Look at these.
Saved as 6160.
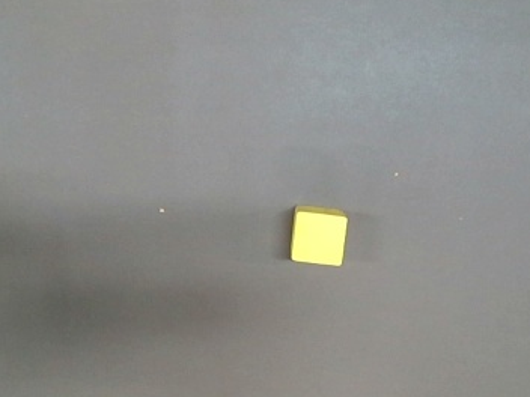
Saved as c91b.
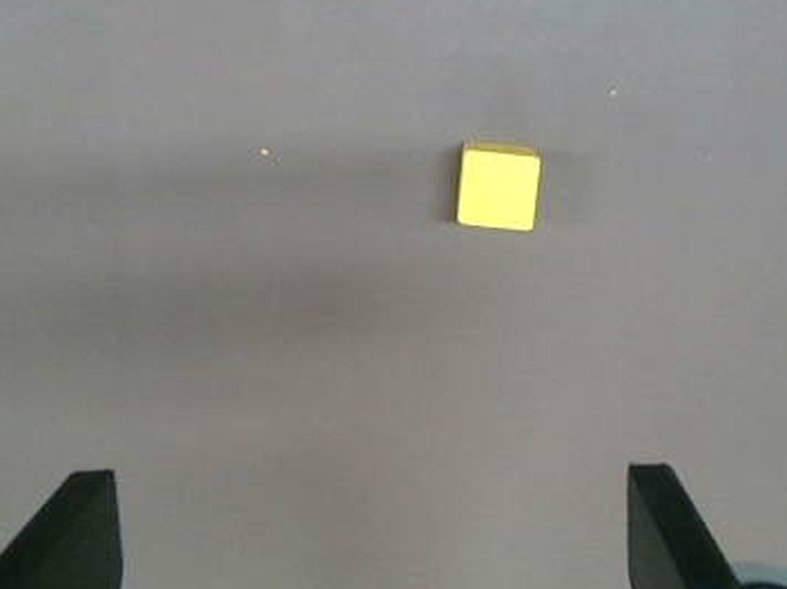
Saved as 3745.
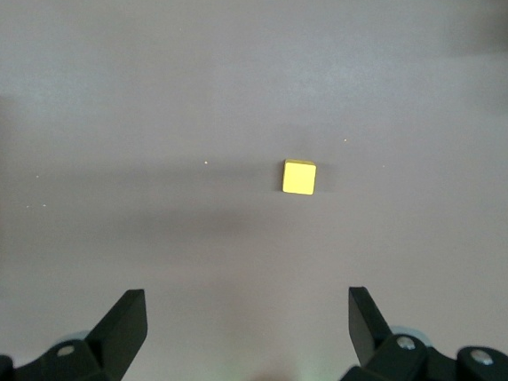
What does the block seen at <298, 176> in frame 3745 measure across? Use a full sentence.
The block seen at <298, 176> in frame 3745 has a width of 0.054 m.
